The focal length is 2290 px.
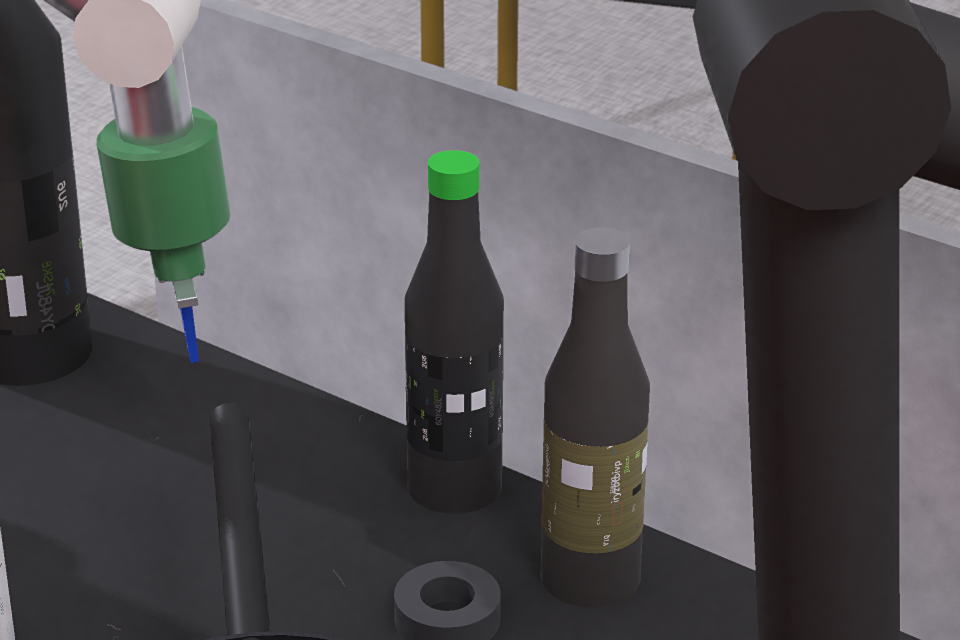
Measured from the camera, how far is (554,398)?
1.287m

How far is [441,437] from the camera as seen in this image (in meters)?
1.398

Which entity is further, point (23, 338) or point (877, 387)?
point (23, 338)

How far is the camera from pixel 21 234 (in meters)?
1.490

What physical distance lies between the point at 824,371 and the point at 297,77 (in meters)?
1.024

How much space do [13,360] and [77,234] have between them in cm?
9.6

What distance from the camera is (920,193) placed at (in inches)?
123.30

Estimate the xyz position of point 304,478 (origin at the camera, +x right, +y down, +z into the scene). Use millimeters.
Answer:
(-112, 101, 1458)

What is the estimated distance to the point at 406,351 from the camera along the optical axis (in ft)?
4.561

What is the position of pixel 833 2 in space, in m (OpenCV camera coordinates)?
(0.103, -0.093, 0.668)

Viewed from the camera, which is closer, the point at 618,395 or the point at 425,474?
the point at 618,395

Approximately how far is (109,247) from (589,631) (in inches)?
70.06

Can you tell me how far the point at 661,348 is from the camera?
161.4 centimetres

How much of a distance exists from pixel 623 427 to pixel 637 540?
8.9cm

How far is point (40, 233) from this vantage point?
1497 mm

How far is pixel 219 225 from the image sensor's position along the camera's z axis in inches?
53.37

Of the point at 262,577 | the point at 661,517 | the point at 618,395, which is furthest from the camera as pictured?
the point at 661,517

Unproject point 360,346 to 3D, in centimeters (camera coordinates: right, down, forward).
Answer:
(-9.4, 2.1, 180.2)

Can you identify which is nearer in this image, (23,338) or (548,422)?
(548,422)

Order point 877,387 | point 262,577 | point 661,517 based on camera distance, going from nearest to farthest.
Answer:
point 877,387, point 262,577, point 661,517

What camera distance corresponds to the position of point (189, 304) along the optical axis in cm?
135.1

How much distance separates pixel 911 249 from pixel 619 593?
0.299 metres

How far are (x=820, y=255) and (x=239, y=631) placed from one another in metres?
0.519
